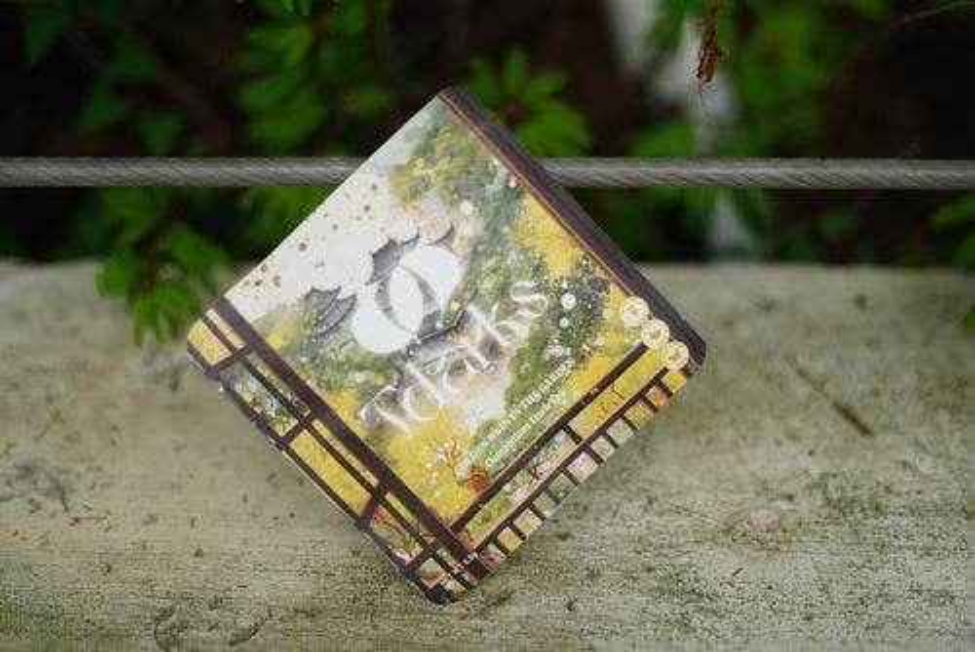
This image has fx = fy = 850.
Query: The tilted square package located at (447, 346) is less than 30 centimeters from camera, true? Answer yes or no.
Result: Yes.
